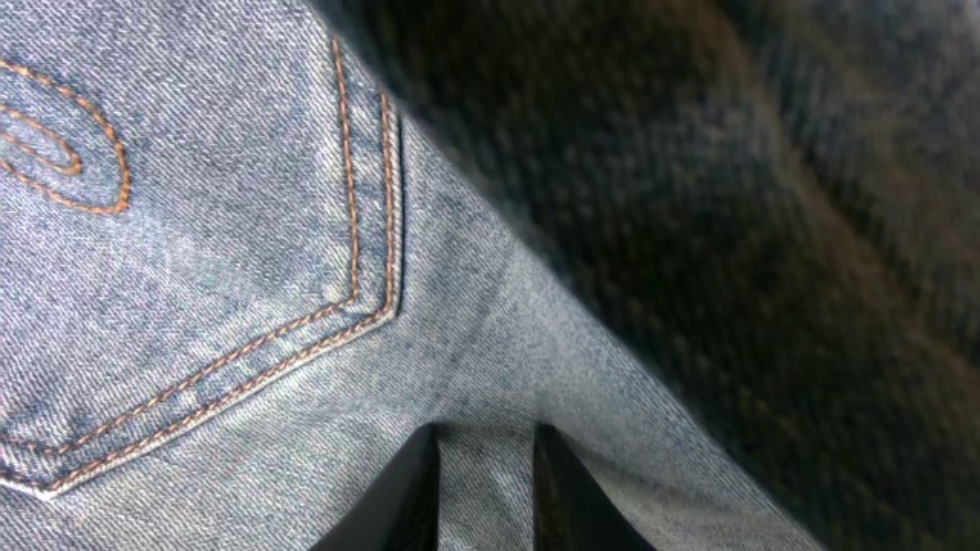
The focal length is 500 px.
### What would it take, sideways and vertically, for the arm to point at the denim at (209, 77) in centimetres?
left by 5.1 centimeters / up by 6.5 centimeters

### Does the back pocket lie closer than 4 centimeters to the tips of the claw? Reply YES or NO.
NO

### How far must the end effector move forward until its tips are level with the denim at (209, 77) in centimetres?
approx. 2.7 centimeters

